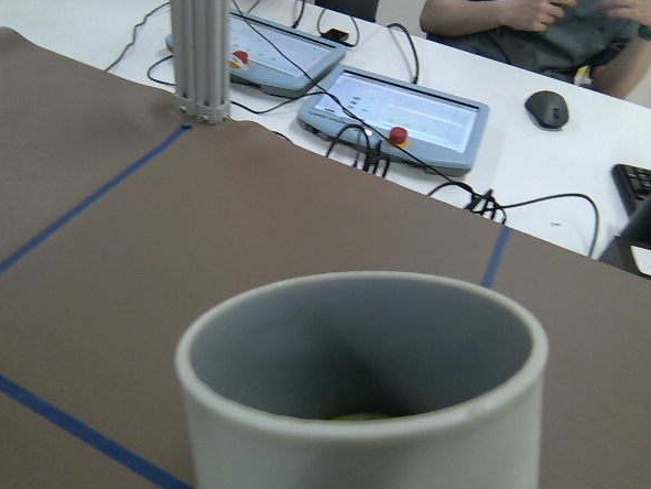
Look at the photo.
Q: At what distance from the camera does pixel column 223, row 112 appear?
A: About 63.2 cm
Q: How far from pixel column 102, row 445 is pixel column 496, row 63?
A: About 109.0 cm
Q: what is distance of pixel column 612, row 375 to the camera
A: About 45.4 cm
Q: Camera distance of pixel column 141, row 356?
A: About 40.7 cm
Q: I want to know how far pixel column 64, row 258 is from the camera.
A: About 46.6 cm
